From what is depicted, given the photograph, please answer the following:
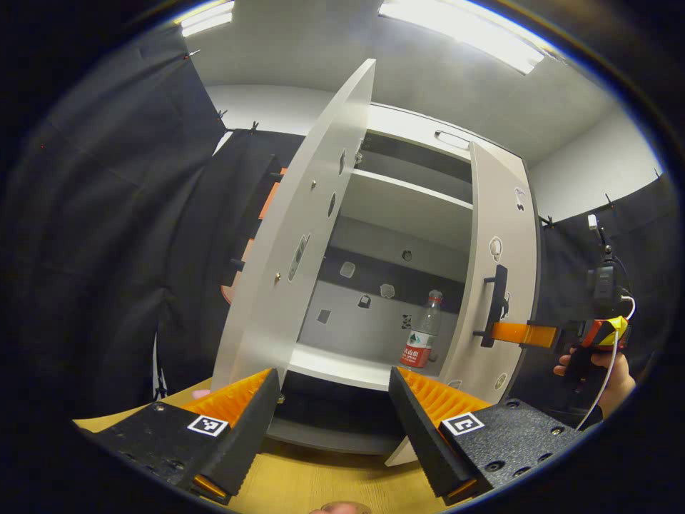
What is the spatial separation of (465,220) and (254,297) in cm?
54.9

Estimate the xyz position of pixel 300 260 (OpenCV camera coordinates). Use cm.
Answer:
(-4.4, 0.5, 23.4)

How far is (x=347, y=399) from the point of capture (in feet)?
1.799

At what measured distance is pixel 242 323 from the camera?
0.416 ft

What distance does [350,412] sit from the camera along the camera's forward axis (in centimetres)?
50.9

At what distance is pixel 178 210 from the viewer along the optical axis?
687 mm

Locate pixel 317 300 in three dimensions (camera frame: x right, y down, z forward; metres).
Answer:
(-0.070, 0.143, 0.640)

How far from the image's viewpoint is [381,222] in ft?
2.208

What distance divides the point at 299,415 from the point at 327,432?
0.291 feet

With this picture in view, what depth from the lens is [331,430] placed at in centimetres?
40.6

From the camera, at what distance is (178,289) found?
26.87 inches

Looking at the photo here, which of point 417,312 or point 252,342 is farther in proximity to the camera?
point 417,312

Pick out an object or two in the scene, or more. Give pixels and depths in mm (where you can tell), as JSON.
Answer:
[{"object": "water bottle", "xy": [424, 332]}, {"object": "cabinet", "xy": [412, 135], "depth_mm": 509}, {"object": "wooden tabletop", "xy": [324, 485]}]

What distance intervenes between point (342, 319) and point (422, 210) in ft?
1.322

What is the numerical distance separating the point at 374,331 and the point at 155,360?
817 mm

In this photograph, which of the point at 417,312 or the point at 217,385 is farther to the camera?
the point at 417,312

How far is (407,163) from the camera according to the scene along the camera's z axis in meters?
0.619

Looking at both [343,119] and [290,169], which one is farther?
[343,119]
